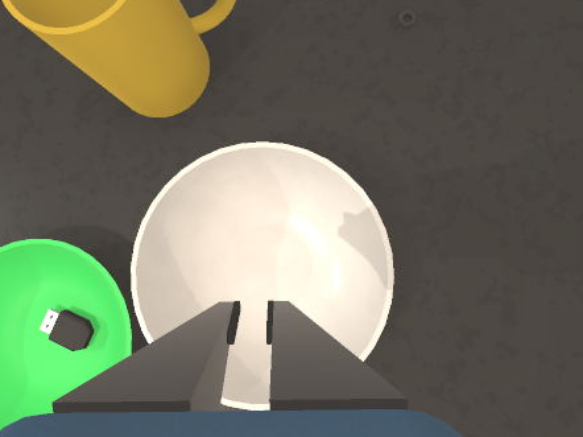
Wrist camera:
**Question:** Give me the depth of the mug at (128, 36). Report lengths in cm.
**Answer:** 19.1 centimetres.

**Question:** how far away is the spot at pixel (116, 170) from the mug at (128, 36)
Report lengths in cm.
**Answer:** 11.4 centimetres.

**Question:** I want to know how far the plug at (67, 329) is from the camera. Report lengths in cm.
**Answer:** 26.1 centimetres.

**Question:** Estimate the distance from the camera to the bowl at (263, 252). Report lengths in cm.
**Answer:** 26.6 centimetres.

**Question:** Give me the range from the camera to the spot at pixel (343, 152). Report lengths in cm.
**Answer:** 27.2 centimetres.

